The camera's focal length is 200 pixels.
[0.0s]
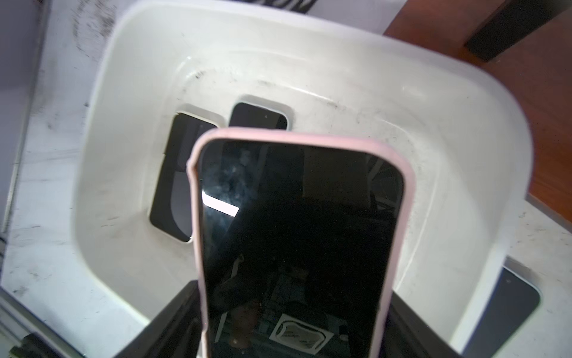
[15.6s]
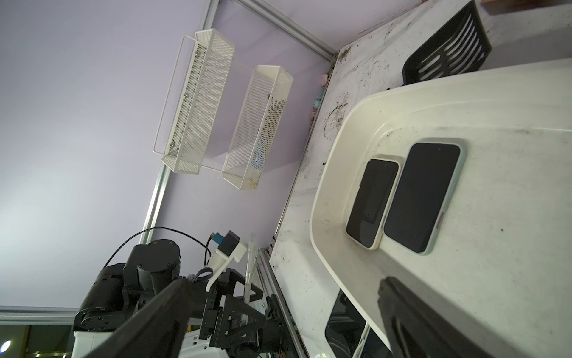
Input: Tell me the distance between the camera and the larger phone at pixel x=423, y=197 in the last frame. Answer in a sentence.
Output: I'd estimate 0.293 meters.
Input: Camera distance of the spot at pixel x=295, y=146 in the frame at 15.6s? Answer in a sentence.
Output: It's 0.760 meters away.
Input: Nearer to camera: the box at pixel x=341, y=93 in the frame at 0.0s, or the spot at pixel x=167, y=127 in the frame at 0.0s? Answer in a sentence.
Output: The box at pixel x=341, y=93 in the frame at 0.0s is nearer.
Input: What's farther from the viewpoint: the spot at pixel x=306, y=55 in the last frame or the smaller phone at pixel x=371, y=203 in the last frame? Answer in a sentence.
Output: It's the spot at pixel x=306, y=55 in the last frame.
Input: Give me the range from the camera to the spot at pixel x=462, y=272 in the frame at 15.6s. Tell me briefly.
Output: Maybe 0.237 meters.
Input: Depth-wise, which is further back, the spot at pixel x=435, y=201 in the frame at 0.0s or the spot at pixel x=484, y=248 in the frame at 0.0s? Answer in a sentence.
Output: I think the spot at pixel x=435, y=201 in the frame at 0.0s.
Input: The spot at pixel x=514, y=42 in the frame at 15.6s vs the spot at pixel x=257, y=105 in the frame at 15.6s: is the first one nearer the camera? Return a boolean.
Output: true
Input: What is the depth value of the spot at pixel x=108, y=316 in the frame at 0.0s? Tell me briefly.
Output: 0.311 meters or so.
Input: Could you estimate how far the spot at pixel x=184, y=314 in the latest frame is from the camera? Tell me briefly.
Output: Close to 0.092 meters.
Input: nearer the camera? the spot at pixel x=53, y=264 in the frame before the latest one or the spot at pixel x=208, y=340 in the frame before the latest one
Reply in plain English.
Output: The spot at pixel x=208, y=340 in the frame before the latest one, by the look of it.
